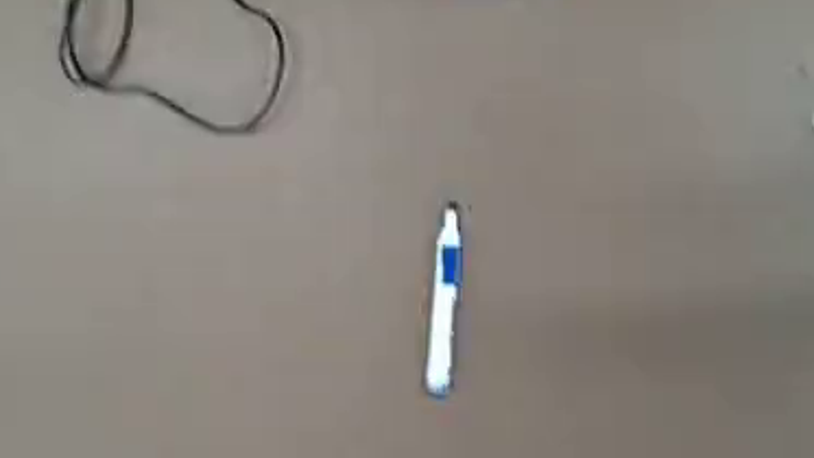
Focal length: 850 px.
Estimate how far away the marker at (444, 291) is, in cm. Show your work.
True size ≈ 13.6 cm
Edge pixels: (436, 397), (452, 204)
Size in pixels = √((452 − 436)² + (397 − 204)²) = 194 px
Depth = focal length × true size / size in pixels = 850 × 13.6 / 194 = 59.6 cm
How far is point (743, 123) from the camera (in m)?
0.575
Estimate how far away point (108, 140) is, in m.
0.616
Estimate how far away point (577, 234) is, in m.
0.590
